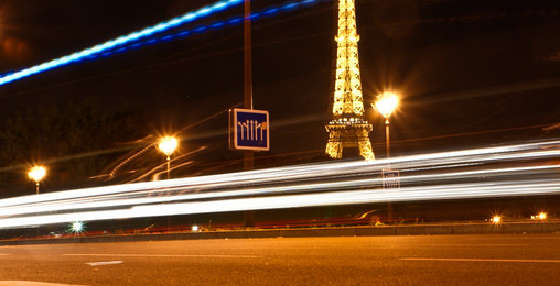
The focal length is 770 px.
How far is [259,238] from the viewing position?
1936 cm

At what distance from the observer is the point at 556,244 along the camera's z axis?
36.3 feet

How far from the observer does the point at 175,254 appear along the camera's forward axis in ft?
36.4

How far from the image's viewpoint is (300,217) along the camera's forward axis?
129 ft

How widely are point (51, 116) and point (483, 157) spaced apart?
5148cm

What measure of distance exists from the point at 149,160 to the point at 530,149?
4018 cm

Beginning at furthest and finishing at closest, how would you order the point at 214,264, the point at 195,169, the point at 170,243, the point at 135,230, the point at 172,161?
the point at 172,161 > the point at 195,169 > the point at 135,230 > the point at 170,243 > the point at 214,264

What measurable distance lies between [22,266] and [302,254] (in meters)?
3.50

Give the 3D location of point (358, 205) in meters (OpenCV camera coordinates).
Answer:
(3.87, 3.06, 37.47)

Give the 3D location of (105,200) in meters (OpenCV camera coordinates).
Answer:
(-8.37, 2.80, 37.36)

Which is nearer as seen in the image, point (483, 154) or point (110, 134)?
point (483, 154)

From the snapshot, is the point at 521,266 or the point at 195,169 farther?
the point at 195,169

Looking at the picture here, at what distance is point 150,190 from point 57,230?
5673 mm

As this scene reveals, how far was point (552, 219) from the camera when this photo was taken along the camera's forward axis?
24.0 metres

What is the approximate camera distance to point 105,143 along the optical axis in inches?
2867

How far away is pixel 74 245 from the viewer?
702 inches

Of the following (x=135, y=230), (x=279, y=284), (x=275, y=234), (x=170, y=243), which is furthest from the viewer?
(x=135, y=230)

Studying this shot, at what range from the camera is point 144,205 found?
35.7 metres

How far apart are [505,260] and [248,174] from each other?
978 inches

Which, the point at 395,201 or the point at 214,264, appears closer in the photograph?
the point at 214,264

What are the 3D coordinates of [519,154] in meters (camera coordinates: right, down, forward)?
(10.46, 0.50, 33.00)

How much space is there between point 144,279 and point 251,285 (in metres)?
1.26

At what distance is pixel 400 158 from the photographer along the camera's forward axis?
32.9 m
